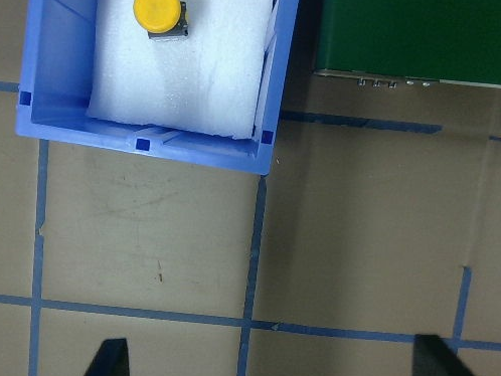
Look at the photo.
TCP correction for the foam = 5.0 cm to the left / 11.9 cm up.
TCP aim correction toward the yellow button = 7.3 cm to the left / 17.3 cm up.
lens-to-yellow button distance = 37.5 cm.
